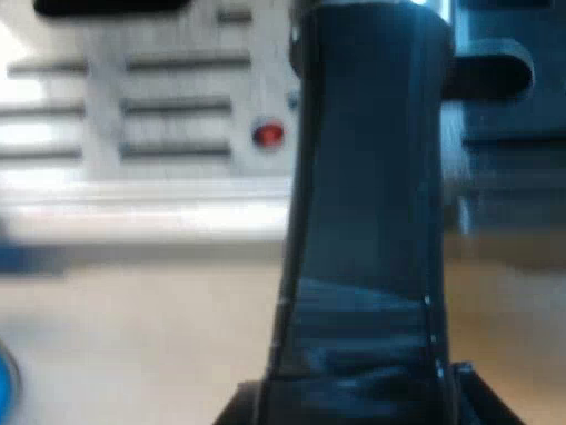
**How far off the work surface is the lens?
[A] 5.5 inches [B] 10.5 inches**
[B]

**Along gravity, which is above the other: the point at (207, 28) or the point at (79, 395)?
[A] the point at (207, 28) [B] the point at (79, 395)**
[A]

